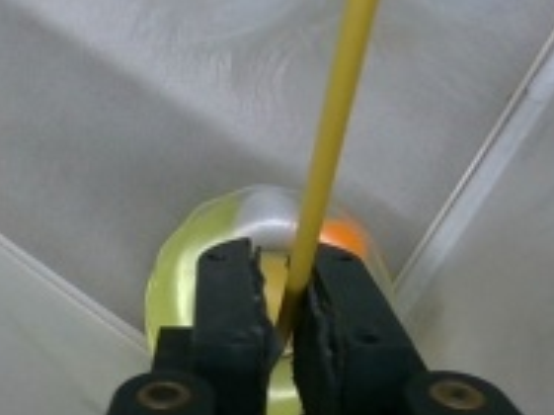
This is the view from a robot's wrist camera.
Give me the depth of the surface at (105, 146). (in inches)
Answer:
10.9 in.
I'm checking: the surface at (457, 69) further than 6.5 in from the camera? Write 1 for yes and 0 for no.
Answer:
1
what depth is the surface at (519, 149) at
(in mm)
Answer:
279 mm.
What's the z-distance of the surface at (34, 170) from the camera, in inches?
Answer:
10.8 in.
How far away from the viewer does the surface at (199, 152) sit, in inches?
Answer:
10.9 in.
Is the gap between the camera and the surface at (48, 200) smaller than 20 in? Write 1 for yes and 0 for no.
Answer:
1
